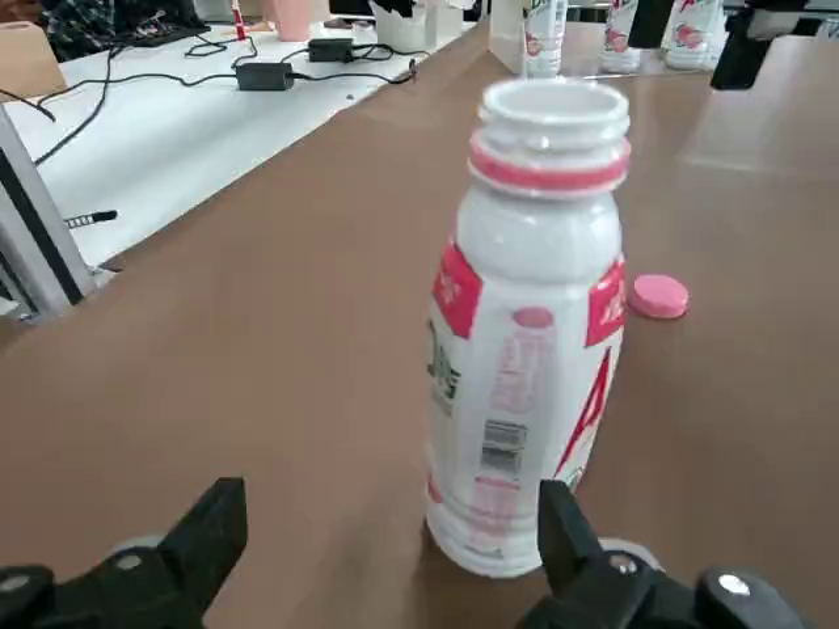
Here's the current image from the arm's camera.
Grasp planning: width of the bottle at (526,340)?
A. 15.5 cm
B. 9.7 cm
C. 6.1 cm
C.
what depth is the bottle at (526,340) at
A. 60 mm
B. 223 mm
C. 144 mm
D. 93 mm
C.
